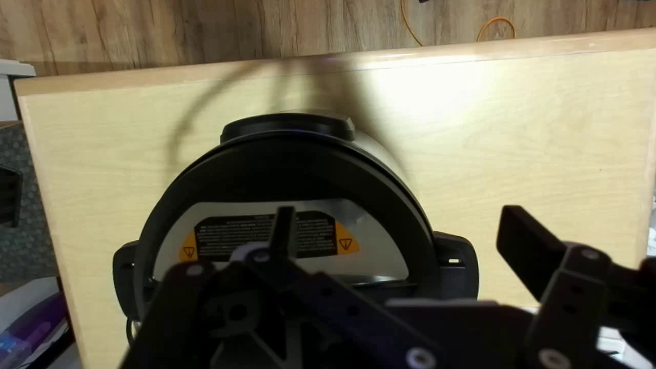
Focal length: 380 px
Guess how far the point at (x=315, y=45) is from the lens.
(1) 7 in
(2) 49 in
(3) 13 in
(4) 25 in
Answer:
2
Tell me whether the point at (x=269, y=30) is closer to the camera than the point at (x=163, y=91).
(1) Yes
(2) No
Answer:
2
the point at (x=362, y=191) further from lens than the point at (x=98, y=205)
(1) No
(2) Yes
Answer:
1
Depth of the point at (x=137, y=175) from the viewer?
(1) 11 in
(2) 6 in
(3) 22 in
(4) 45 in
Answer:
3
What's the distance from my viewpoint to the point at (x=442, y=173)?
(1) 21 in
(2) 40 in
Answer:
1
